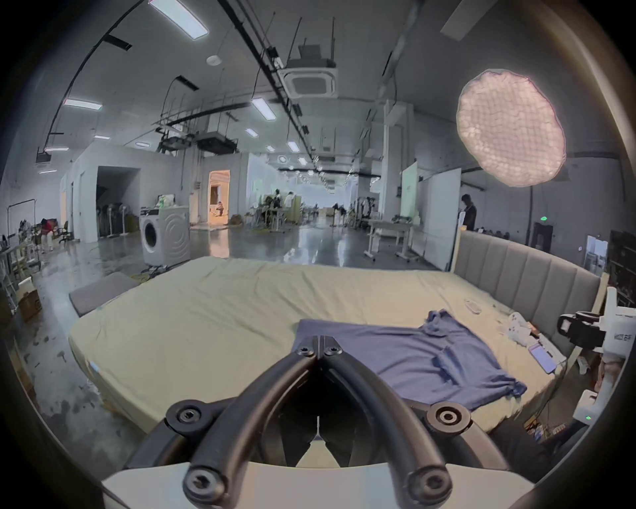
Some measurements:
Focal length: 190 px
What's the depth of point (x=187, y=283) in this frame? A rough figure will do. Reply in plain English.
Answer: About 0.8 metres from the camera.
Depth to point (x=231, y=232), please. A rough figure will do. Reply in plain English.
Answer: 5.4 metres, roughly.
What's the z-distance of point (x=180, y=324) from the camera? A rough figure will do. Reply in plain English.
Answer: Looks like 0.5 metres.
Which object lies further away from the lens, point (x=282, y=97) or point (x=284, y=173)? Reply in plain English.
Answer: Point (x=284, y=173) is deeper.
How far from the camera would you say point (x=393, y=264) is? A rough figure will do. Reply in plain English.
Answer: Point (x=393, y=264) sits about 3.2 metres away.
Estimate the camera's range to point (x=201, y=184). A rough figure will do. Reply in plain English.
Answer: Around 6.6 metres.
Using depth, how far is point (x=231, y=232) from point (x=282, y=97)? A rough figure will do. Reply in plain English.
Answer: Looks like 4.1 metres.
